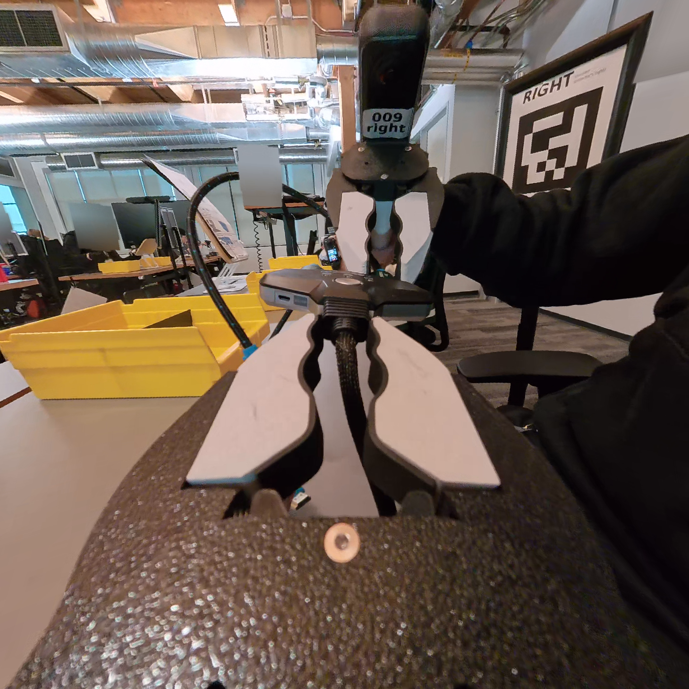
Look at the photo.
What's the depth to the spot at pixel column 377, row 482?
Around 7.6 cm.
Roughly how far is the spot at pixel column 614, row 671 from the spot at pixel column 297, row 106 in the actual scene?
Roughly 628.3 cm in a straight line.
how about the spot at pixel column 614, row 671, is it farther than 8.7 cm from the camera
no
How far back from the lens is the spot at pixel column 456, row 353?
Roughly 234.0 cm.
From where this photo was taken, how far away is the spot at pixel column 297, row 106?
That's 481.0 cm.
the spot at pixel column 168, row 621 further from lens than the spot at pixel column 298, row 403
no
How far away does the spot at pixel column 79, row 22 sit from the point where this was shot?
The spot at pixel column 79, row 22 sits about 256.5 cm away.
